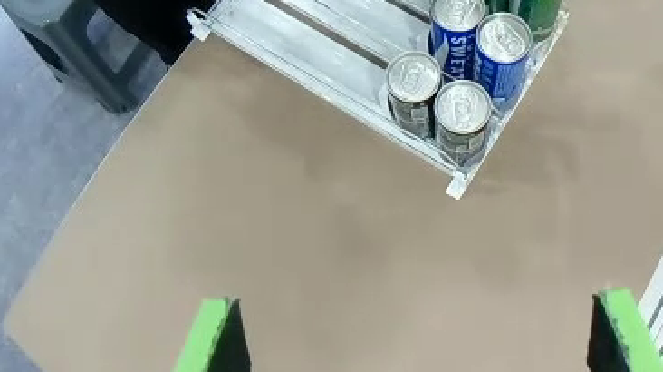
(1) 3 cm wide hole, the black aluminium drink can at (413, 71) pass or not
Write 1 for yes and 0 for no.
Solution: 0
